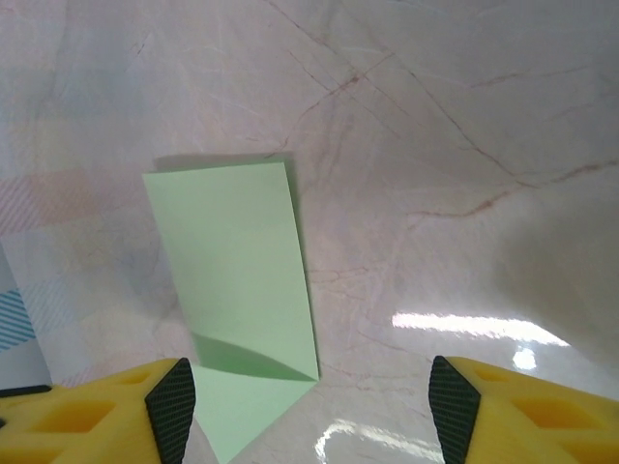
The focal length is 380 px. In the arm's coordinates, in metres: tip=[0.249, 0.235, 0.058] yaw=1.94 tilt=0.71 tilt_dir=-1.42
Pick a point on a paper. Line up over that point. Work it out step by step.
Paper: pixel (224, 217)
Spot straight below the gripper: (402, 301)
Error right in the image ~ -0.092 m
Error up in the image ~ 0.014 m
Image right, in the arm's axes = (cos(yaw), sin(yaw)) = (cos(1.94), sin(1.94)) = (-0.361, 0.933)
Image up, in the arm's axes = (-sin(yaw), cos(yaw)) = (-0.933, -0.361)
Move = error right * image right + error up * image up = -0.092 * (-0.361, 0.933) + 0.014 * (-0.933, -0.361) = (0.020, -0.091) m
Target = tip + move = (0.249, 0.235) + (0.020, -0.091) = (0.269, 0.144) m
Length of the move = sqrt(0.020**2 + (-0.091)**2) = 0.093 m
Lined up to begin with (within 0.02 m)? 0.093 >= 0.02, so no
